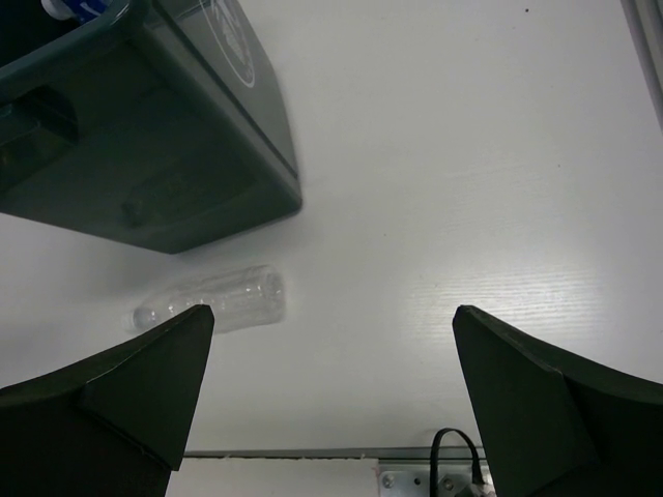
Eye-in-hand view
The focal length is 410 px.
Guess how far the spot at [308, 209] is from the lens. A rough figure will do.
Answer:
0.52 m
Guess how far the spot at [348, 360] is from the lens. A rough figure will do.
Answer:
0.47 m
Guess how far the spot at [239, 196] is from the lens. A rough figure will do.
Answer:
0.43 m
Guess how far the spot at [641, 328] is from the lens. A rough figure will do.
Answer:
0.40 m
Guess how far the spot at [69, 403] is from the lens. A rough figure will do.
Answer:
0.07 m
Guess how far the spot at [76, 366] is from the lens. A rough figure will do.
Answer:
0.09 m
